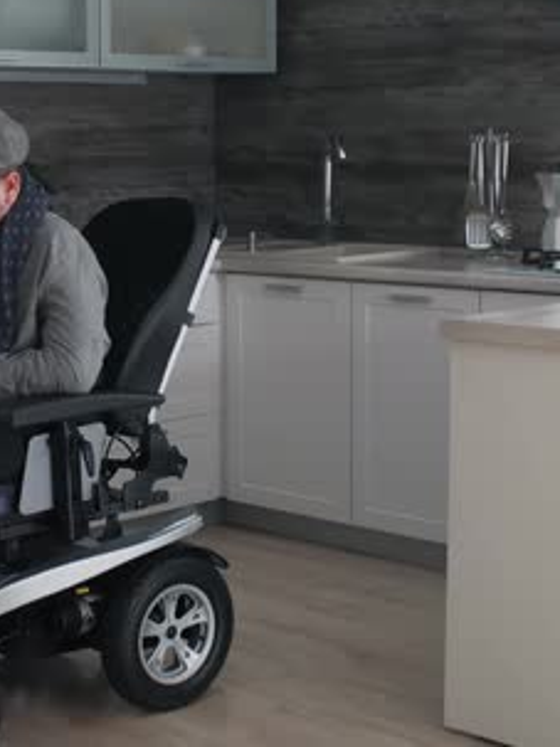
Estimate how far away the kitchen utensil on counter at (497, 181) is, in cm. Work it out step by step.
Endpoints: (497, 131), (501, 247)
Real size ≈ 33.5 cm
Size in pixels = √((501 − 497)² + (247 − 131)²) = 116 px
Focal length ≈ 1800 px
Depth = focal length × real size ÷ size in pixels = 1800 × 33.5 ÷ 116 = 519.8 cm
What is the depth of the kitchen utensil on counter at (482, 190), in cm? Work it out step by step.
Endpoints: (489, 130), (481, 250)
Real size ≈ 34.4 cm
Size in pixels = √((489 − 481)² + (250 − 130)²) = 120 px
Depth = focal length × real size ÷ size in pixels = 1800 × 34.4 ÷ 120 = 516.0 cm
